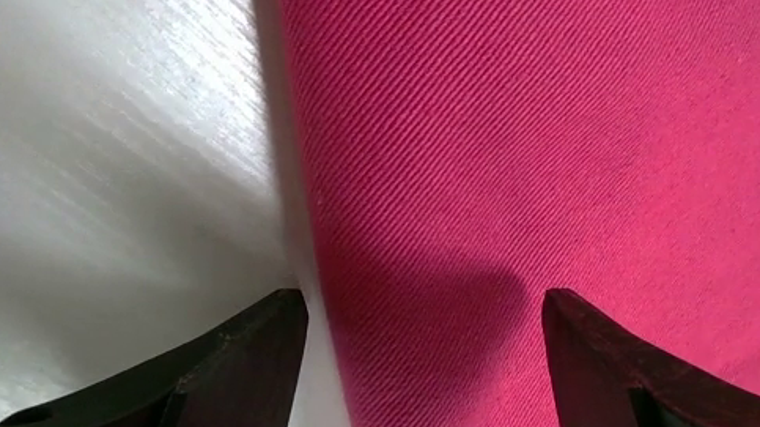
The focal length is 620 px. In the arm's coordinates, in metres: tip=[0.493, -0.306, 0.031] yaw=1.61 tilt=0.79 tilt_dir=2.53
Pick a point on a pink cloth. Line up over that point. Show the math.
Pink cloth: pixel (644, 81)
Spot straight below the gripper: (419, 296)
Gap right in the picture: about 0.058 m
Gap up in the picture: about 0.050 m
Picture right, in the arm's axes = (cos(yaw), sin(yaw)) = (cos(1.61), sin(1.61)) = (-0.039, 0.999)
Picture up, in the arm's axes = (-sin(yaw), cos(yaw)) = (-0.999, -0.039)
Move = gap right * picture right + gap up * picture up = 0.058 * (-0.039, 0.999) + 0.050 * (-0.999, -0.039) = (-0.052, 0.056) m
New position = tip + move = (0.493, -0.306) + (-0.052, 0.056) = (0.441, -0.250) m
Length of the move = sqrt((-0.052)^2 + 0.056^2) = 0.076 m
Lined up before the move (within 0.02 m)? 0.076 >= 0.02, so no
